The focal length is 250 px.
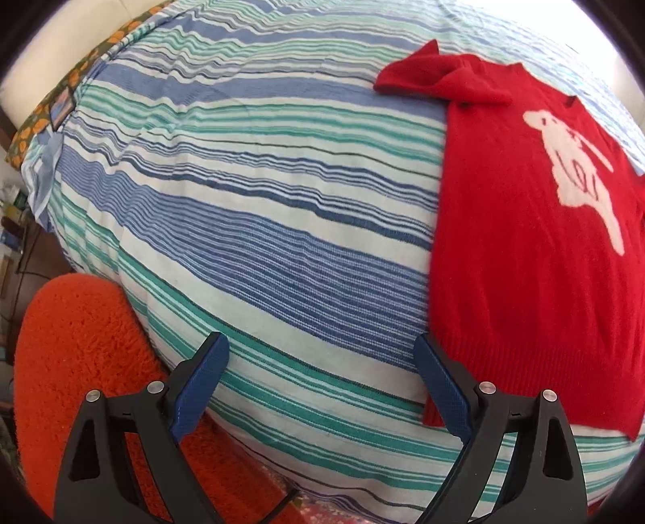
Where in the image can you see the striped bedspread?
(250, 210)

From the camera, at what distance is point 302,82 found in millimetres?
202

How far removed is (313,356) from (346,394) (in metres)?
0.02

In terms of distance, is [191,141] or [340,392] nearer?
[340,392]

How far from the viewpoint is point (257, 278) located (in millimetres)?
125

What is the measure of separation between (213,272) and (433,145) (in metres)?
0.17

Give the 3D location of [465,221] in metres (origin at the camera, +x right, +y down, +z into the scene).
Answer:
(0.080, -0.026, 0.119)

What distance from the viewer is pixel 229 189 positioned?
15.4 centimetres

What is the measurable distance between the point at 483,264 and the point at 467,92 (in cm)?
17.5

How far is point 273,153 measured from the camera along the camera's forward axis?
0.535 feet

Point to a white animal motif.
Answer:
(572, 173)

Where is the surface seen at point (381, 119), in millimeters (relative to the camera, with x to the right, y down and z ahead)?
(48, -116, 165)

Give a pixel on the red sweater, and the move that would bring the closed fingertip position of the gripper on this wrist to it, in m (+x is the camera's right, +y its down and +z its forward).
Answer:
(524, 250), offset (0.117, -0.044, -0.024)

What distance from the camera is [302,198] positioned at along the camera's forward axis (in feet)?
0.47

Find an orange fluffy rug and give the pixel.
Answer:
(81, 346)

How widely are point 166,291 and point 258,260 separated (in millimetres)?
57

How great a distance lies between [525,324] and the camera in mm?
92

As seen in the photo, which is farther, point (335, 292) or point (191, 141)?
point (191, 141)

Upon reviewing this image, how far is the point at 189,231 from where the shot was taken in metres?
0.14

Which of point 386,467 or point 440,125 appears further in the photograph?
point 440,125

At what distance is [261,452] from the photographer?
0.09 m
